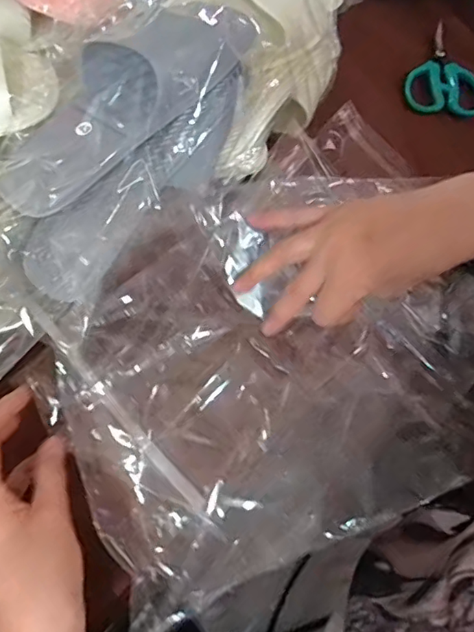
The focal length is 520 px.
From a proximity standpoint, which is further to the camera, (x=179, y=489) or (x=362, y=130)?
(x=362, y=130)

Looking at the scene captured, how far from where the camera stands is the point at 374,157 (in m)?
0.481

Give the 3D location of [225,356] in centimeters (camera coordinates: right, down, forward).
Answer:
(-0.9, 2.8, 40.1)

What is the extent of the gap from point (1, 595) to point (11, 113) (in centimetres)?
32.0

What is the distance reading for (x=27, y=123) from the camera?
0.393 metres

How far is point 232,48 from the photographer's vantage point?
15.03 inches

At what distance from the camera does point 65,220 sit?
373mm

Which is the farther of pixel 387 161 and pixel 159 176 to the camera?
pixel 387 161

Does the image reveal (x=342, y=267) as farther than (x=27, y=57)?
No

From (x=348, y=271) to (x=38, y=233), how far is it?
0.218 meters

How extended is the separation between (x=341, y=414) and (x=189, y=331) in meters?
0.125

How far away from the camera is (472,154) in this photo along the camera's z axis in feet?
1.753

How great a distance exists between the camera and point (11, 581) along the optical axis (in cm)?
28.4

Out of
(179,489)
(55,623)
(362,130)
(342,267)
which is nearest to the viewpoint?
(55,623)

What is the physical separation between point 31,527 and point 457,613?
219 millimetres

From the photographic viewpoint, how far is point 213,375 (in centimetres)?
39.9

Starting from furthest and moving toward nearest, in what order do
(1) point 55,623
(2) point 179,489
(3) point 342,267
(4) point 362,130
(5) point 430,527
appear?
(4) point 362,130, (5) point 430,527, (2) point 179,489, (3) point 342,267, (1) point 55,623

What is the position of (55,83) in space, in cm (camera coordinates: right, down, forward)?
(-15.5, -20.0, 42.4)

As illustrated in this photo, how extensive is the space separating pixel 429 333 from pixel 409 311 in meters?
0.021

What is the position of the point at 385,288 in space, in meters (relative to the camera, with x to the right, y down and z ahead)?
(0.094, -0.020, 0.336)

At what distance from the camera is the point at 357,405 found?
14.88 inches

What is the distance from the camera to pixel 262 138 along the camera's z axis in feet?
1.446

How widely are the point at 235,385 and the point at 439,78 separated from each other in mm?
420
